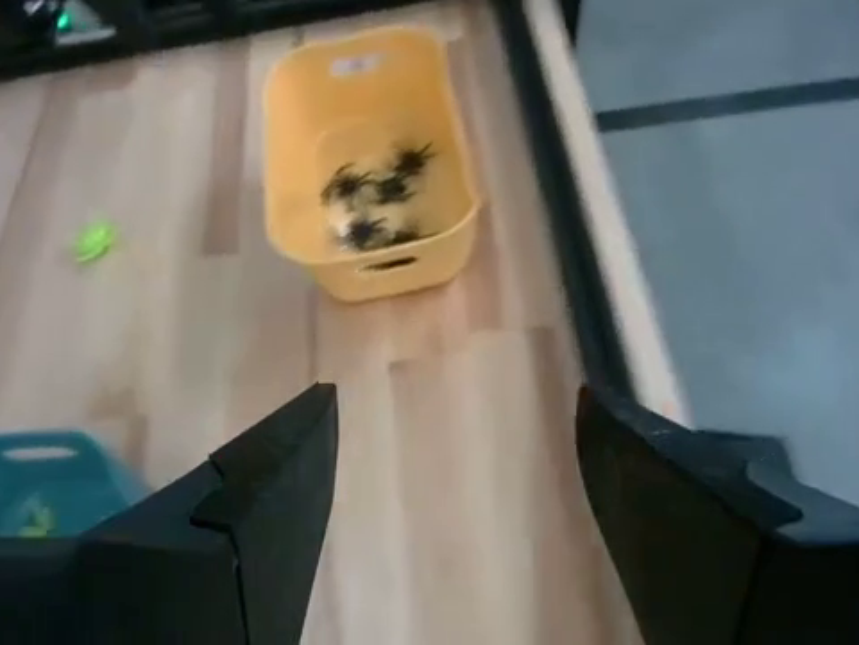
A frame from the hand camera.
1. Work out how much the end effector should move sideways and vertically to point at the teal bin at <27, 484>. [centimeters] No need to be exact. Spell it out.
Twenty centimetres left, twelve centimetres down
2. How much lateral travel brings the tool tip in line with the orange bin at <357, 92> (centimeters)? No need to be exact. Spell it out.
Five centimetres left
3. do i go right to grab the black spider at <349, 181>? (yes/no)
No
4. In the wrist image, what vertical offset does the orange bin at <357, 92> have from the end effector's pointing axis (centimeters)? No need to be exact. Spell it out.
Six centimetres up
